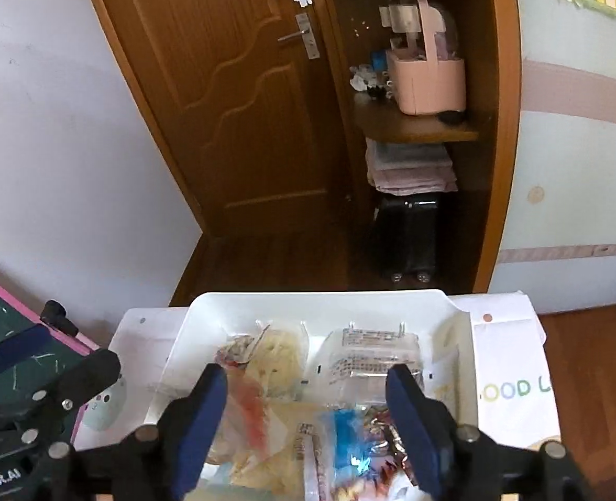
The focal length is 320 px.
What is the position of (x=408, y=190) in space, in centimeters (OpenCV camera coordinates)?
(31.0, -19.1, 95.3)

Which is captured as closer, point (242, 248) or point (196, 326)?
point (196, 326)

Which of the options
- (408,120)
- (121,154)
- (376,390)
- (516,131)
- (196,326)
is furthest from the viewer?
(121,154)

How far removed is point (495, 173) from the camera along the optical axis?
61.5 cm

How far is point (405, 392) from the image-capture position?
0.09 metres

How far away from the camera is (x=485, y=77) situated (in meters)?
0.53

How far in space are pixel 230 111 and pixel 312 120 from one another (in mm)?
347

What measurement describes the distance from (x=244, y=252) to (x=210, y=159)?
1.626ft

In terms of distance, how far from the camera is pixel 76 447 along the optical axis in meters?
0.33

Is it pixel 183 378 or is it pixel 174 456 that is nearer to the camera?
pixel 174 456

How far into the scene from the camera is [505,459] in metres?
0.06

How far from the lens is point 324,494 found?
210mm

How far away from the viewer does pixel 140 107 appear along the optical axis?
1.21 metres

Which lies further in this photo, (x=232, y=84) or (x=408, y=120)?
(x=232, y=84)

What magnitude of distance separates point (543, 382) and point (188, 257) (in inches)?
61.64

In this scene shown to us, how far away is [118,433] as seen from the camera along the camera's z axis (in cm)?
34.0

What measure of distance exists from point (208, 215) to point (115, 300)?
28.96 inches

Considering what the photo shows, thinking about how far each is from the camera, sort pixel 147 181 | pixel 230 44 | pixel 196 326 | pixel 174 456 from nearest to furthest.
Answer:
pixel 174 456 → pixel 196 326 → pixel 230 44 → pixel 147 181

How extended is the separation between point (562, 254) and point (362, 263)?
822 millimetres

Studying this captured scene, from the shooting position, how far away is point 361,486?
0.20 meters

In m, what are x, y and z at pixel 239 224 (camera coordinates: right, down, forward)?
(-0.360, -0.140, 1.666)

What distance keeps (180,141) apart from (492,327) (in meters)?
1.44

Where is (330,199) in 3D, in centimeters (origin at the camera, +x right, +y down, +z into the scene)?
(10.7, -24.0, 150.4)
